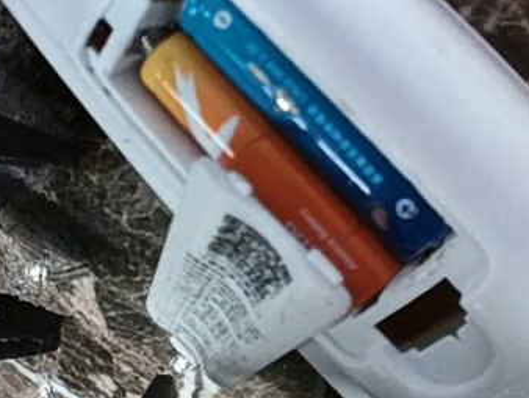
From the camera's spot, on which side of the blue battery @ (291, 101) should I tell someone to look for the orange battery @ (180, 75), left or right? Return JSON.
=> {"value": "left"}
In the camera image, which way should you move to go from the orange battery @ (180, 75) toward the blue battery @ (291, 101), right or left? Return JSON.
=> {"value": "right"}
